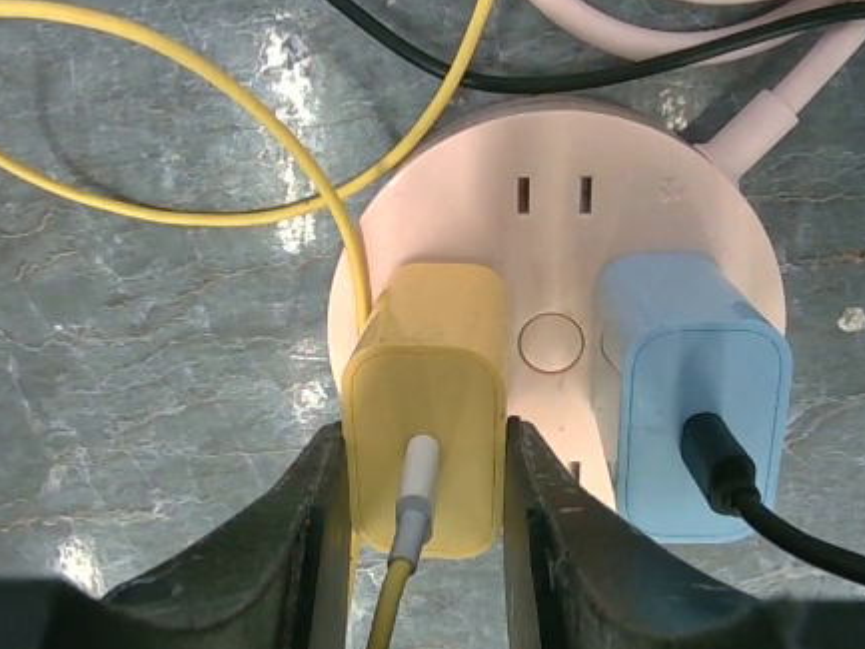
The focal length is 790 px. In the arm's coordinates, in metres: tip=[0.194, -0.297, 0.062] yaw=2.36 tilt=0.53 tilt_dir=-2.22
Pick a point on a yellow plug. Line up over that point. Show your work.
Yellow plug: pixel (424, 368)
Spot straight below the gripper: (430, 444)
Error right in the image ≈ 0.002 m
Error up in the image ≈ 0.023 m
Image right, in the arm's axes = (cos(yaw), sin(yaw)) = (cos(2.36), sin(2.36)) = (-0.710, 0.704)
Image up, in the arm's axes = (-sin(yaw), cos(yaw)) = (-0.704, -0.710)
Move = error right × image right + error up × image up = 0.002 × (-0.710, 0.704) + 0.023 × (-0.704, -0.710) = (-0.018, -0.015) m
Target = tip + move = (0.194, -0.297) + (-0.018, -0.015) = (0.176, -0.312) m
Length of the move = √((-0.018)² + (-0.015)²) = 0.023 m
Lined up already (within 0.02 m)? 0.023 ≥ 0.02, so no
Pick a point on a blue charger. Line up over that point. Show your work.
Blue charger: pixel (682, 352)
Spot straight below the gripper: (430, 444)
Error right in the image ≈ 0.043 m
Error up in the image ≈ 0.024 m
Image right, in the arm's axes = (cos(yaw), sin(yaw)) = (cos(2.36), sin(2.36)) = (-0.710, 0.704)
Image up, in the arm's axes = (-sin(yaw), cos(yaw)) = (-0.704, -0.710)
Move = error right × image right + error up × image up = 0.043 × (-0.710, 0.704) + 0.024 × (-0.704, -0.710) = (-0.047, 0.013) m
Target = tip + move = (0.194, -0.297) + (-0.047, 0.013) = (0.147, -0.284) m
Length of the move = √((-0.047)² + 0.013²) = 0.049 m
Lined up already (within 0.02 m)? 0.049 ≥ 0.02, so no
